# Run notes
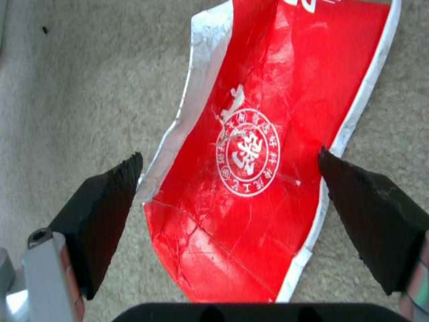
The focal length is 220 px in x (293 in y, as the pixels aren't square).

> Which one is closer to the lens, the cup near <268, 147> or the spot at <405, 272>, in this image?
the spot at <405, 272>
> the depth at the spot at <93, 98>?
around 24.0 cm
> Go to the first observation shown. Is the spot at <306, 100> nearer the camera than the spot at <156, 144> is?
yes
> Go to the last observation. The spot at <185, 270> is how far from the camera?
around 15.4 cm
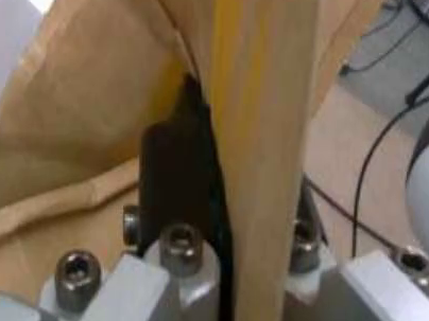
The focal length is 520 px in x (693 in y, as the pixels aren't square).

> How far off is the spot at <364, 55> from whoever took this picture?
around 175.4 cm
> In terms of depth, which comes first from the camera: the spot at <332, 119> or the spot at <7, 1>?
the spot at <7, 1>
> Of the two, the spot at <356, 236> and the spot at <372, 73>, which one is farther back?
the spot at <372, 73>
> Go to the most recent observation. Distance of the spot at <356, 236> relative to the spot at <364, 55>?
around 76.3 cm
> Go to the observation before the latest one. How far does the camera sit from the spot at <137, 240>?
around 19.6 cm
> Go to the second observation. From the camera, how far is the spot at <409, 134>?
around 150.6 cm
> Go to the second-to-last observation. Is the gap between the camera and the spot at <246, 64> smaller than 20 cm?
yes
